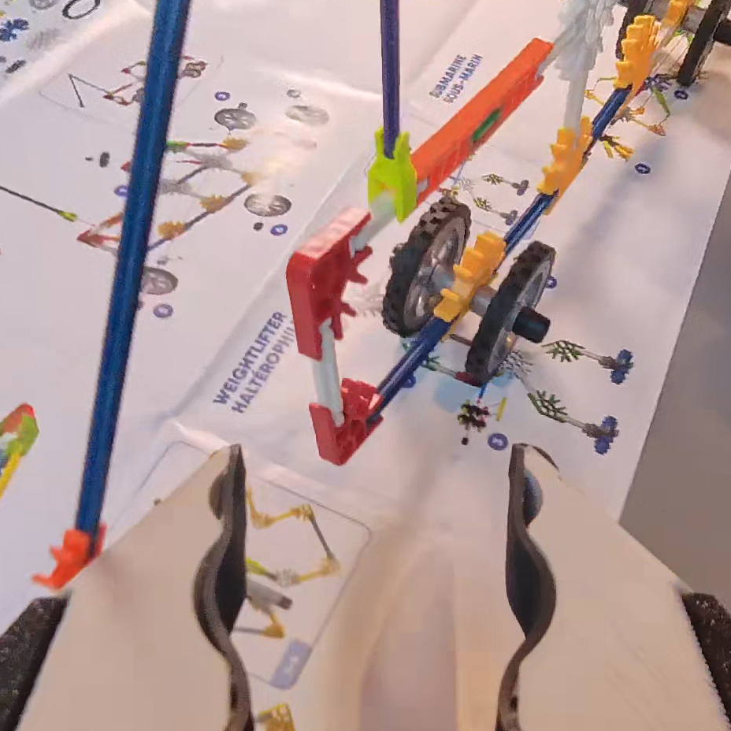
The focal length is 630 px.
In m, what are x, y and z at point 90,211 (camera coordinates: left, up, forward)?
(0.105, 0.053, 0.267)

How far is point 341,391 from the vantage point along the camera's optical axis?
17.1cm

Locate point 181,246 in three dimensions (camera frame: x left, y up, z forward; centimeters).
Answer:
(6.9, 3.9, 25.9)

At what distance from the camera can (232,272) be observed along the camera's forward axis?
0.25m

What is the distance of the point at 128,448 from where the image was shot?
7.96 inches

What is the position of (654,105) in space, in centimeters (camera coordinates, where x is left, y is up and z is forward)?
(-13.5, 11.4, 33.0)

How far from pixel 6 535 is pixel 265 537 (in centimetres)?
7.4

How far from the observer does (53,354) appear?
0.734 feet

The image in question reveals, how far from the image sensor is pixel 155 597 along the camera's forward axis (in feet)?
0.29

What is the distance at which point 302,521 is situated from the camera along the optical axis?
0.19m

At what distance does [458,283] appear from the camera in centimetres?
21.0

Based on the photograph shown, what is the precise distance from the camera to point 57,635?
0.08 meters

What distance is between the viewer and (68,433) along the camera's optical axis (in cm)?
20.4
